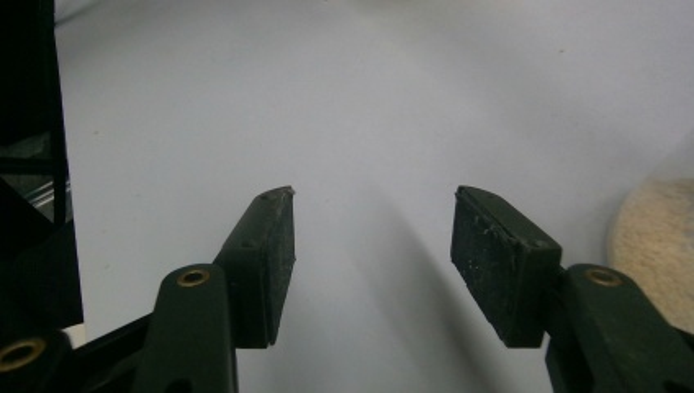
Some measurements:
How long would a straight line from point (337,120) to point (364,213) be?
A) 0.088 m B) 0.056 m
B) 0.056 m

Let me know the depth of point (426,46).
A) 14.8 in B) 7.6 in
B) 7.6 in

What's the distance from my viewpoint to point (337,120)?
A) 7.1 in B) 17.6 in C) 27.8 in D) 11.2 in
A) 7.1 in

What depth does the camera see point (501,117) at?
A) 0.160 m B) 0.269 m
A) 0.160 m

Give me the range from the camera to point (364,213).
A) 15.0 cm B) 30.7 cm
A) 15.0 cm

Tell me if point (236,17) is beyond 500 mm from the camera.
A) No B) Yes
A) No

